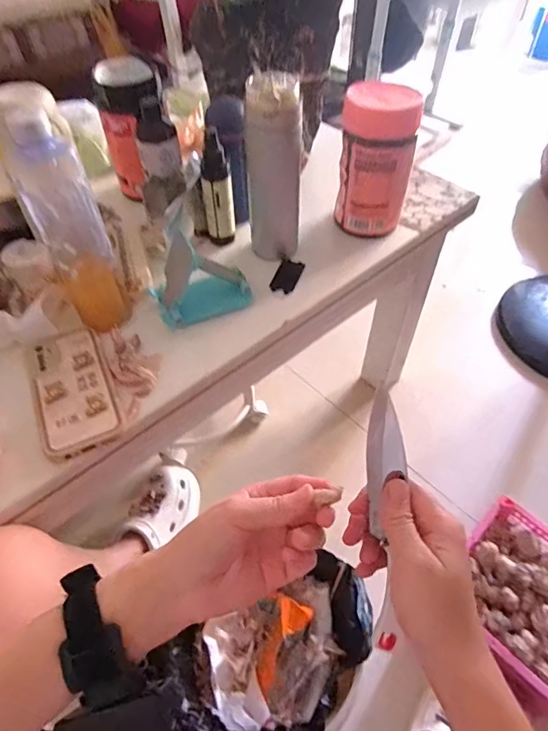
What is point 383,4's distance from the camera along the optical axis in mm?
1460

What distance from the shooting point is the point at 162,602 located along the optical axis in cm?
28.7

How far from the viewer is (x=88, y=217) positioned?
45.1 centimetres

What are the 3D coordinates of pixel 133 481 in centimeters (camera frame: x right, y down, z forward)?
(-27.6, 22.7, 90.0)

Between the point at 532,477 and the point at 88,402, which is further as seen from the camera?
the point at 532,477

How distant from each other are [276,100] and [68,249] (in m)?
0.264

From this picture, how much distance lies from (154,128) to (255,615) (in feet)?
2.105

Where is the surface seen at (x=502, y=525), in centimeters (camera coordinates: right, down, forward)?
(40.1, 28.1, 80.4)

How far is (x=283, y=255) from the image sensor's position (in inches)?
24.51

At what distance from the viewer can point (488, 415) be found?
111.9cm

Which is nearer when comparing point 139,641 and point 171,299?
point 139,641

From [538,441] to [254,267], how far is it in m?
0.826

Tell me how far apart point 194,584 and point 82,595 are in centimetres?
7.3

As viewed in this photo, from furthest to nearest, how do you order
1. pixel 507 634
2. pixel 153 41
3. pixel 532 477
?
pixel 153 41, pixel 532 477, pixel 507 634

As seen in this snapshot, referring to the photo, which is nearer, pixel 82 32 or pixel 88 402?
pixel 88 402

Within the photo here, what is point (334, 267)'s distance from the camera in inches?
24.76

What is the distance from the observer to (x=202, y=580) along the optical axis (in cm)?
29.1

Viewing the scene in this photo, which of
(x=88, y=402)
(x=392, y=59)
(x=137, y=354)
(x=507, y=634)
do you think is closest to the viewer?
(x=88, y=402)

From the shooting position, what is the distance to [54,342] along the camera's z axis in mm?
522

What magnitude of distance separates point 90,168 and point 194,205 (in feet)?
0.840

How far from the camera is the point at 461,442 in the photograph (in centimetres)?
101.7

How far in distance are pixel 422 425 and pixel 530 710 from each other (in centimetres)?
52.3

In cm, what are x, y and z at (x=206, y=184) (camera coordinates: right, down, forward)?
(-8.7, -23.4, 59.4)
